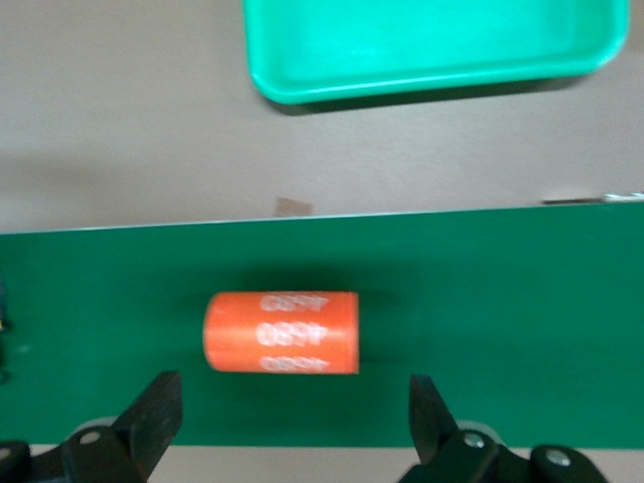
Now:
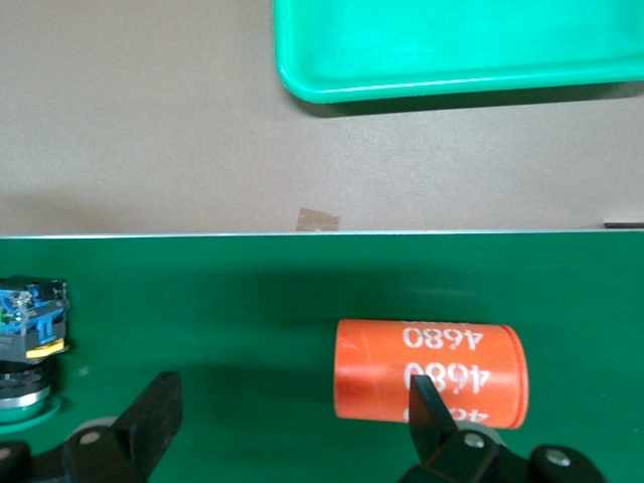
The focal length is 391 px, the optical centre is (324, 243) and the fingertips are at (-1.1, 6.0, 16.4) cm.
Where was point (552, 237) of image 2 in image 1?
[493, 214]
